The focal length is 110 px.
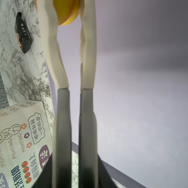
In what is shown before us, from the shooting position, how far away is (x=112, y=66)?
0.478ft

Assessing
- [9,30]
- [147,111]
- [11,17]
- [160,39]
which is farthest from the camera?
[9,30]

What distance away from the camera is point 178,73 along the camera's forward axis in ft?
0.378

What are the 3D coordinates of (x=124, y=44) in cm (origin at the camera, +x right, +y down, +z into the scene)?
(3.5, -5.5, 13.1)

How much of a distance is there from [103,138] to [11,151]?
21.5 centimetres

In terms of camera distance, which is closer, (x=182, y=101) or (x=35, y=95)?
(x=182, y=101)

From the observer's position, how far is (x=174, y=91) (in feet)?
0.396

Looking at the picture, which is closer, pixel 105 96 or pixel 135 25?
pixel 135 25

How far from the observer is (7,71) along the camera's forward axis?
402 millimetres

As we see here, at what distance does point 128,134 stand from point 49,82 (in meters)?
0.195

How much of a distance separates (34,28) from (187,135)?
12.17 inches

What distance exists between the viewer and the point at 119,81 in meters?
0.147

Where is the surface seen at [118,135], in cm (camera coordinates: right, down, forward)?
(3.4, 5.8, 17.1)

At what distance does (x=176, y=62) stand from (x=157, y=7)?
2.00 inches

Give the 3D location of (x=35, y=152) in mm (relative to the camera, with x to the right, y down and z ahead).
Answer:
(-160, 152, 268)

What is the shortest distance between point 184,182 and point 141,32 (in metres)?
0.162

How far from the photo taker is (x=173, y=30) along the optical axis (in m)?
0.108

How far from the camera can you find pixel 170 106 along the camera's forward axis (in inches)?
4.96

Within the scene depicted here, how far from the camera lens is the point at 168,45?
0.370 feet

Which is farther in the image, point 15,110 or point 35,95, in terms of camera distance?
point 35,95

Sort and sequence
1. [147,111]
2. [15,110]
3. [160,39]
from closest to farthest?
[160,39], [147,111], [15,110]

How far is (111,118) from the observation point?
16.9 cm

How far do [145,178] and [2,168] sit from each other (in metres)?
0.275
